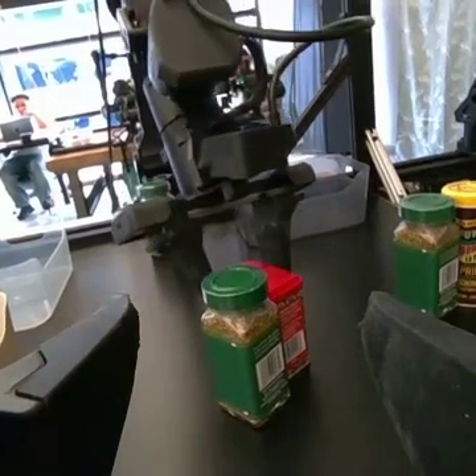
Operator: Tell me the along-axis distance from the gripper's tips to the yellow lid near 475,193.
Robot: 28.3 centimeters
Operator: What's the lateral misalignment of the red boxy spice container near 283,282 relative to the jaws?
Robot: 4.4 centimeters to the right
Operator: Quick check: fingertips to the red boxy spice container near 283,282, along the approach axis, how far?
Robot: 19.1 centimeters
Operator: Where does the yellow lid near 475,193 sit laterally compared with the fingertips?
Robot: 23.0 centimeters to the right
Operator: Along the gripper's forward direction, how far do the fingertips have left to the green-lidded jar near 239,321?
Robot: 15.5 centimeters
